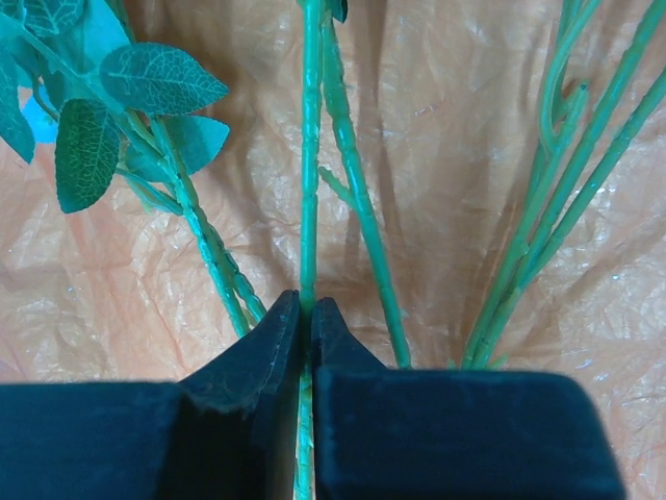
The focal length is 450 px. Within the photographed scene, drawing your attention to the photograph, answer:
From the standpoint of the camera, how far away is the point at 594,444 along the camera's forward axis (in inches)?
1.29

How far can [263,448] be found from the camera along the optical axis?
2.42 inches

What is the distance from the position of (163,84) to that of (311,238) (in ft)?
0.194

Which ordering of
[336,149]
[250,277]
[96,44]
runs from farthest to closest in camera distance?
[250,277] → [336,149] → [96,44]

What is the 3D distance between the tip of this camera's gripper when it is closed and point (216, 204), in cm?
4.9

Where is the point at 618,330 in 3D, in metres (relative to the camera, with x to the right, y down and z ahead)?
(0.080, 0.023, 0.125)

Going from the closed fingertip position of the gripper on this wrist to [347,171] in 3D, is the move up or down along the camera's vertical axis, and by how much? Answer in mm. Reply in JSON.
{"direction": "up", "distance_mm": 42}

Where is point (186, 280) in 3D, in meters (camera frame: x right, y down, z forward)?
(-0.057, 0.012, 0.174)

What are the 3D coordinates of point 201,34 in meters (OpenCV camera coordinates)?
(-0.044, -0.072, 0.147)

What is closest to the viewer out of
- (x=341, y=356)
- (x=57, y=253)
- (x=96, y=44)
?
(x=341, y=356)

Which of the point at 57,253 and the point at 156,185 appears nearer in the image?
the point at 156,185

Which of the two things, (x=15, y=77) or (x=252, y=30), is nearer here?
(x=15, y=77)

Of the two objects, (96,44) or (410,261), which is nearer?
(96,44)

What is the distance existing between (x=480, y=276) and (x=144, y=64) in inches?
4.37

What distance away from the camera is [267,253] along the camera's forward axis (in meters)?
0.158

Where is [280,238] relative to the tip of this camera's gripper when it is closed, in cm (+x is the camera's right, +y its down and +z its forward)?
(-1.0, -2.1, 0.6)

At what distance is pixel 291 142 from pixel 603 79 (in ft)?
0.289

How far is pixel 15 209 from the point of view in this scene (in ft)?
0.627

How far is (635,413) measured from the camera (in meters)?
0.129

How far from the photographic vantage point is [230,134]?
0.152 metres

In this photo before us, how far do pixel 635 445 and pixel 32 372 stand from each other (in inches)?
9.14

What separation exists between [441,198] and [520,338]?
4.8 cm

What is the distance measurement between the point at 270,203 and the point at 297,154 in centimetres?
2.0

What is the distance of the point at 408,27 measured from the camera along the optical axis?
0.125 m

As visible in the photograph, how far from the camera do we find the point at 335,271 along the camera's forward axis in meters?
0.150

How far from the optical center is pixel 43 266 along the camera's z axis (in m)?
0.194

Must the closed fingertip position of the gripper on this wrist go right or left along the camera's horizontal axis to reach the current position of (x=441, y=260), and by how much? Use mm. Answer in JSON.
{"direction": "right", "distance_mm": 41}
